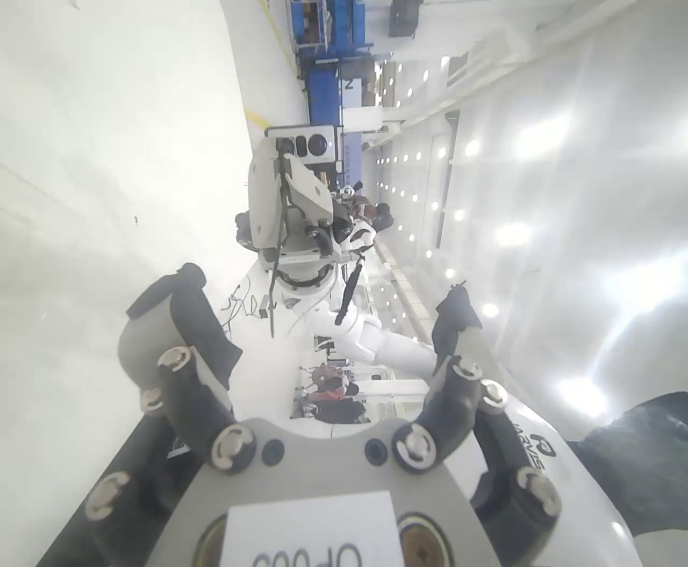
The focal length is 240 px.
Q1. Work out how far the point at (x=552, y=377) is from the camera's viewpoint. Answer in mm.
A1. 4040 mm

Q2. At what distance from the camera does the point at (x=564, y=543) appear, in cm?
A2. 30.1 cm

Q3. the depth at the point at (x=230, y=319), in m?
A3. 1.894 m

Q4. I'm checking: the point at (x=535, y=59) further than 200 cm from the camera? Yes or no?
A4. Yes

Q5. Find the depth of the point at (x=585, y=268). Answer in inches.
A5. 137.6 in

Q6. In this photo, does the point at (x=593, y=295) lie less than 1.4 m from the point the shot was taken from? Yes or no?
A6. No

